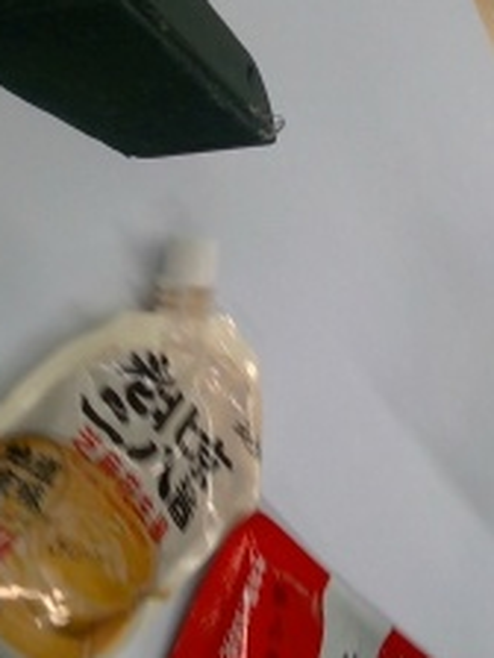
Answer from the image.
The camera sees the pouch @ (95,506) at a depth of 188 millimeters.
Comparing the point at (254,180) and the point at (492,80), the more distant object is the point at (492,80).
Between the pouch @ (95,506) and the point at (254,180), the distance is 143 millimeters.
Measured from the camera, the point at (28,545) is 173 millimeters away.
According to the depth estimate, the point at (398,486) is 309 millimeters from the camera.
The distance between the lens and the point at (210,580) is 221 millimeters.
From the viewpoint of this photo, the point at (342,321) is 290 millimeters away.
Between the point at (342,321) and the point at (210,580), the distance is 128 millimeters.
